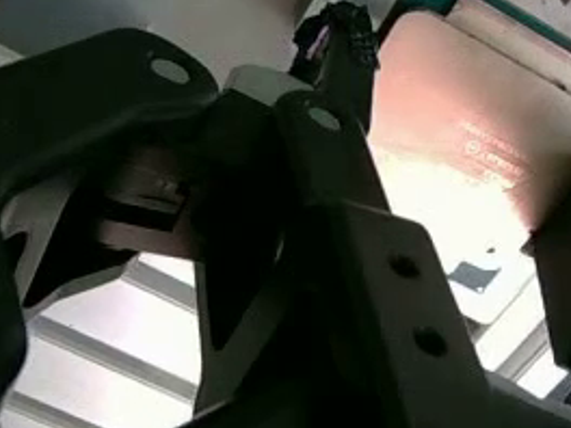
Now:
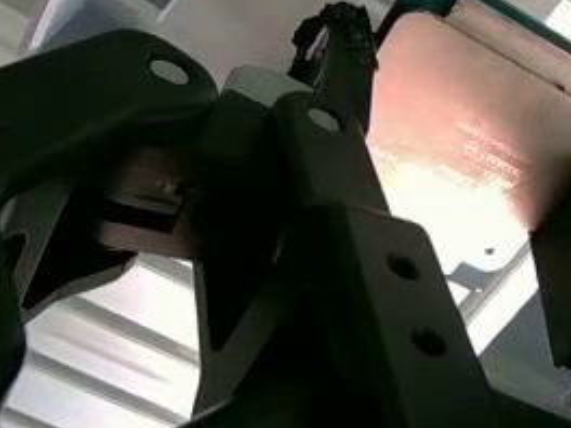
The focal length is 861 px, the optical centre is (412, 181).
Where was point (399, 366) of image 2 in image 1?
on the gripper
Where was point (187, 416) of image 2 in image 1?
out of view
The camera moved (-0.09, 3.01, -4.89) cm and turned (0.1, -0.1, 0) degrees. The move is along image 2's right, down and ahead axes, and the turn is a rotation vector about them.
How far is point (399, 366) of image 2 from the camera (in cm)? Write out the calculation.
Match in image 1: it moves with the camera, so can't triangulate
Depth: about 7.6 cm
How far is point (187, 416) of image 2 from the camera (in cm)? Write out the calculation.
Match in image 1: out of view, so can't triangulate
Depth: about 39.8 cm
